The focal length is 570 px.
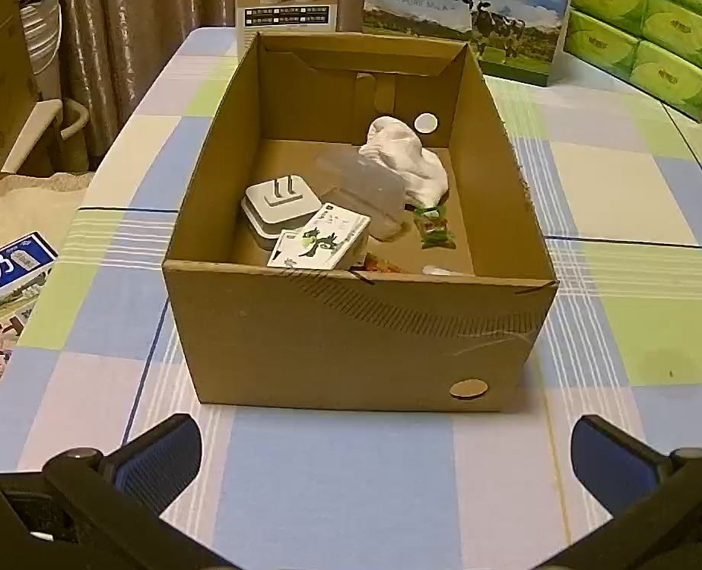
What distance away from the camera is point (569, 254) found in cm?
50.2

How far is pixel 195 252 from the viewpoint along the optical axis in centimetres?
35.3

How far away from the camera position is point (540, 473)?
0.348 m

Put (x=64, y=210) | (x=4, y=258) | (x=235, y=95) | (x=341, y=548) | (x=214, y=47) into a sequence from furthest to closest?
(x=64, y=210) → (x=214, y=47) → (x=4, y=258) → (x=235, y=95) → (x=341, y=548)

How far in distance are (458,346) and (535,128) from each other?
0.435 meters

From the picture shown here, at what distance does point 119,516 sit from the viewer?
0.245 ft

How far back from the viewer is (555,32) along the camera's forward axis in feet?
2.220

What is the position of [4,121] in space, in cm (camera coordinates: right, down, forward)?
(-82.2, -37.9, 111.8)

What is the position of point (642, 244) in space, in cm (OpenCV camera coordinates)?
(29.2, -4.1, 51.8)

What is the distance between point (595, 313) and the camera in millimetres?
453

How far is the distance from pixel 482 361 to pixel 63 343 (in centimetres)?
31.1

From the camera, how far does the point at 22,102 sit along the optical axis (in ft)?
4.008

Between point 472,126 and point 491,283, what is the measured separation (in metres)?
0.251

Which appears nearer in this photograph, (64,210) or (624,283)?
(624,283)

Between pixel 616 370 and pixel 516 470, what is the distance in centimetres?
12.9

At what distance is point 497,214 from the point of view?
1.336 ft

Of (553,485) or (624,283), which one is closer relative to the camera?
(553,485)

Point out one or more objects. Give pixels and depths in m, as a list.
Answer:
- white plug adapter [277,206]: 0.479 m
- worktop [631,179]: 0.595 m
- open cardboard box [357,331]: 0.316 m
- small green-and-white carton [323,244]: 0.406 m
- white crumpled cloth [411,156]: 0.515 m
